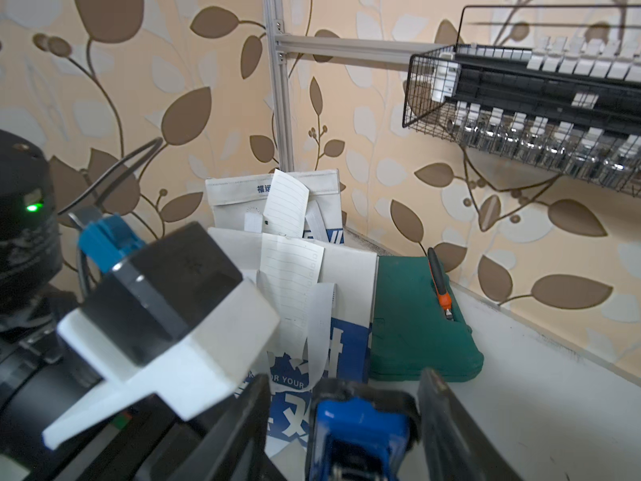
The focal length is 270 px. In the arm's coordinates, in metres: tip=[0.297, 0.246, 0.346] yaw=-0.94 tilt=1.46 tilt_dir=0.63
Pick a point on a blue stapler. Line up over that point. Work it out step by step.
Blue stapler: at (357, 433)
Going straight down, the gripper lands at: (339, 405)
Offset right in the picture ≈ 0.007 m
Offset up in the picture ≈ -0.005 m
Picture right, in the arm's axes = (cos(yaw), sin(yaw)) = (cos(-0.94), sin(-0.94)) = (0.590, -0.808)
Picture up, in the arm's axes = (-sin(yaw), cos(yaw)) = (0.808, 0.590)
Move = offset right × picture right + offset up × picture up = 0.007 × (0.590, -0.808) + (-0.005) × (0.808, 0.590) = (0.000, -0.009) m
New position = tip + move = (0.297, 0.246) + (0.000, -0.009) = (0.297, 0.237) m
Distance to move = √(0.000² + (-0.009)²) = 0.009 m
Already lined up (within 0.02 m)? 0.009 < 0.02, so yes
